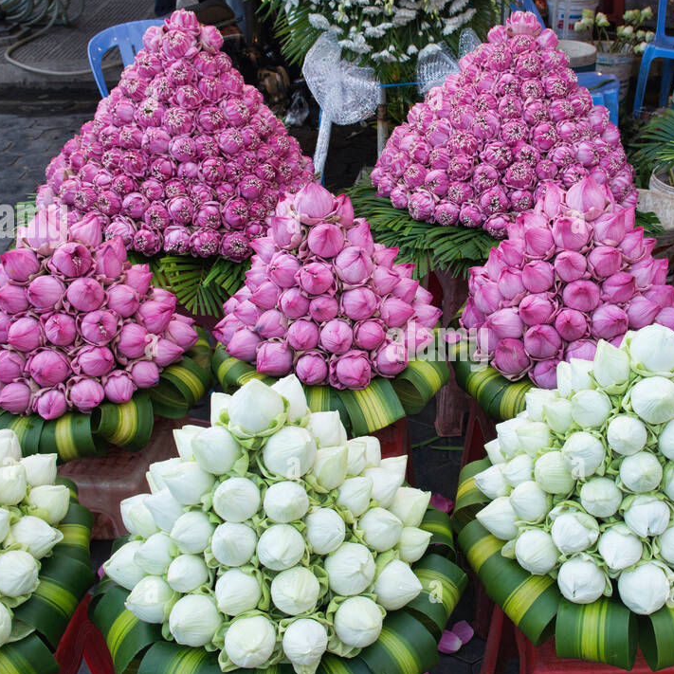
Which would the camera see as farther away: the cone-shaped flower arrangement at <178, 151> or the white lotus bouquet at <272, 536>?
Answer:
the cone-shaped flower arrangement
need width of the cone-shaped flower arrangement at <178, 151>
Answer:
about 1.5 feet
Please compute the straight-line distance between the white lotus bouquet at <272, 536> and the cone-shaped flower arrangement at <178, 151>.
Answer:
about 3.2 feet
